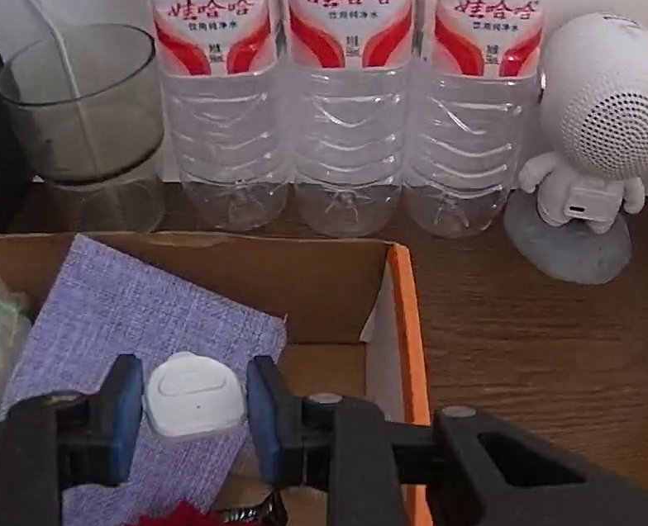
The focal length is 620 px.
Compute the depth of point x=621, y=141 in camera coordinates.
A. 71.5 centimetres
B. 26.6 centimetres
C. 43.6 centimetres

B.

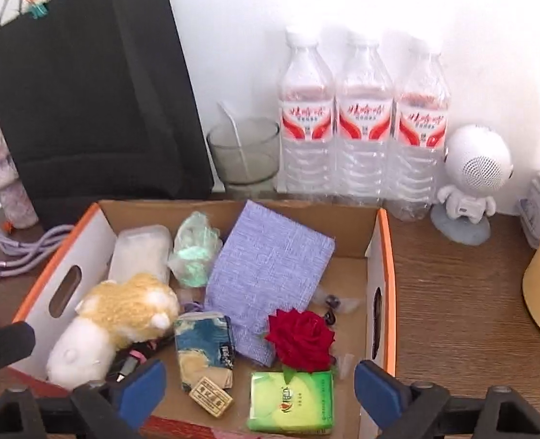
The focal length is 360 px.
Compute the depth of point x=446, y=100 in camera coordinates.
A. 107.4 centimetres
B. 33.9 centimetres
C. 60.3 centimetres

B.

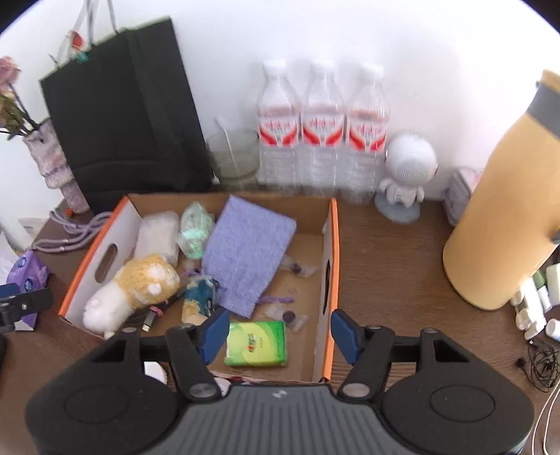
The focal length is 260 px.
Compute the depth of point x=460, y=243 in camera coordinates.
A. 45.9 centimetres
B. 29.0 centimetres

B.

